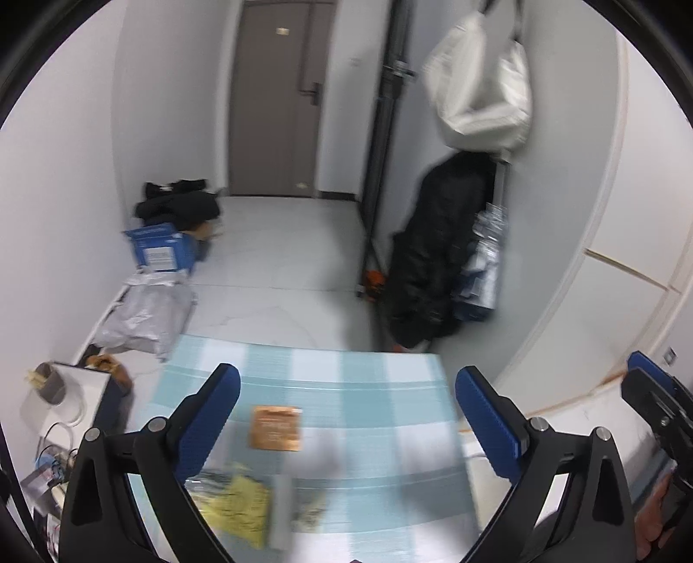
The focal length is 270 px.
As for the surface at x=396, y=189 and the surface at x=162, y=440, the farther away is the surface at x=396, y=189.
As for the surface at x=442, y=511 and the surface at x=449, y=228, the farther away is the surface at x=449, y=228.
As for the surface at x=281, y=454 and the surface at x=159, y=146, the farther away is the surface at x=159, y=146.
From where the picture was taken, the surface at x=438, y=205 is about 438 millimeters away.
A straight line from the surface at x=159, y=146 to the surface at x=396, y=189 would be 1319 millimeters long.
